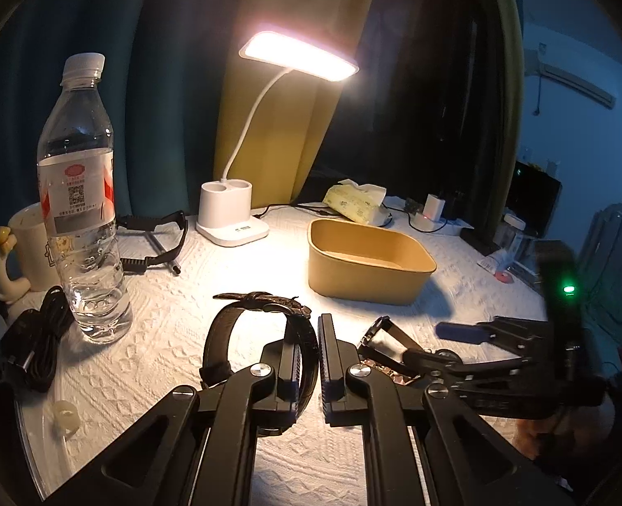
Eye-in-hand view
### I need the depth offset of the yellow panel near [270, 141] relative to the lit white desk lamp near [299, 61], please. Give it in inches. Return JSON.
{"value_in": 8.3}

### Is distance camera to the white quilted cloth near [179, 314] smaller than 3.5 inches? Return JSON.
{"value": false}

### Compute the norm of the vector from the point at [447, 203] to the yellow panel near [270, 141]. Give it in inches. Return JSON.
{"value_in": 18.3}

### Estimate how far the lit white desk lamp near [299, 61] lies from the white quilted cloth near [179, 314] in the physical scene. Give it in inches. Return JSON.
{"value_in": 11.4}

### Estimate the depth separation of the point at [447, 203] relative to the point at [370, 324]. Give it in inches. Return JSON.
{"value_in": 12.7}

### The point at [305, 231] — depth? Give it in inches. Return JSON.
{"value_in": 17.6}

### What is the distance between the camera and the point at [405, 101]? Give it in inches. Return JSON.
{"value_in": 38.5}

